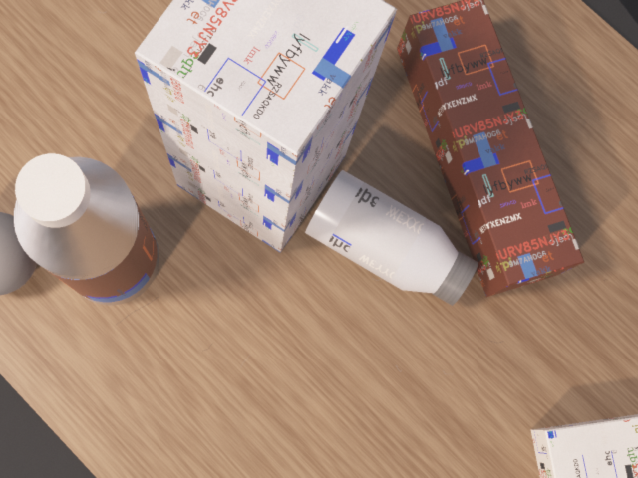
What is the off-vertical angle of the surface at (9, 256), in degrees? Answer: 52 deg.
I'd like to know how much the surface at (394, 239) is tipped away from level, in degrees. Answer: 10 deg.
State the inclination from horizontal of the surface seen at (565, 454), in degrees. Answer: 0 deg.
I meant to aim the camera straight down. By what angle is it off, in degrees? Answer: 12 deg.
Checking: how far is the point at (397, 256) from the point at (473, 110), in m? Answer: 0.10 meters.
